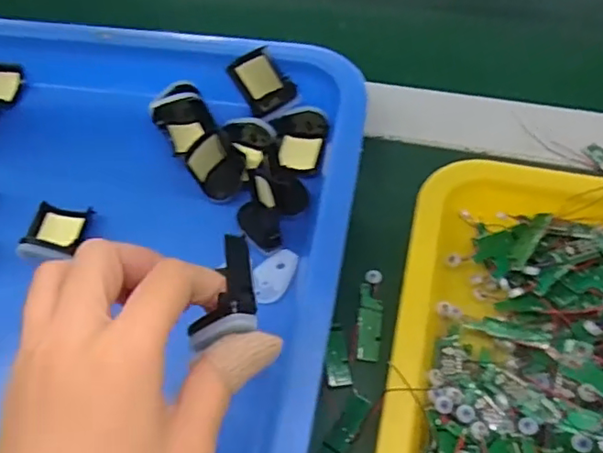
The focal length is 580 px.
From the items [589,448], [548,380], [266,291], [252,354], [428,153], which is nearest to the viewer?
[252,354]

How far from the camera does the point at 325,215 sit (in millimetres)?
317

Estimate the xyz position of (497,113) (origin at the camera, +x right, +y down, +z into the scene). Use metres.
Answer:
(0.130, -0.075, 0.385)

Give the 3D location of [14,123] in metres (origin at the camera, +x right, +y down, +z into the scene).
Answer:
(-0.208, -0.074, 0.418)

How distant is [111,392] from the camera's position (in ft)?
0.558

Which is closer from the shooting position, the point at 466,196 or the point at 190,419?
the point at 190,419

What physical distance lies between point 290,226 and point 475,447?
0.508 ft

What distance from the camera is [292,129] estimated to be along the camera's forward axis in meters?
0.390

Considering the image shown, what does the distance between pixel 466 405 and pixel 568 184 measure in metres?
0.139

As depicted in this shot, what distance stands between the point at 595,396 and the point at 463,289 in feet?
0.279

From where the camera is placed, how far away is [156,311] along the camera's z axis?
18.8 centimetres

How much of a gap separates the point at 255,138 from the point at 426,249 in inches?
5.42

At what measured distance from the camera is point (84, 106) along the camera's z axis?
444 mm

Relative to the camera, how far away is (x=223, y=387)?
20.1 centimetres

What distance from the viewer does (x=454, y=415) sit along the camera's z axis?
27.7cm

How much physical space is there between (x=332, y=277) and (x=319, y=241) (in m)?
0.022

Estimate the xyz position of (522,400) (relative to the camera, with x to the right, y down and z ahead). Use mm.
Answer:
(106, 83, 277)

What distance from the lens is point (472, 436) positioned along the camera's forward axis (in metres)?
0.266

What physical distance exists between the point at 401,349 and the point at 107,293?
148 mm

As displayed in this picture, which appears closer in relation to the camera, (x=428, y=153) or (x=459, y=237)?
(x=459, y=237)

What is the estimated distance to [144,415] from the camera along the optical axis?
0.173 m

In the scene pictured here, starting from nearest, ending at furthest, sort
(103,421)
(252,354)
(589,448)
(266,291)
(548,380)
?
(103,421)
(252,354)
(589,448)
(548,380)
(266,291)
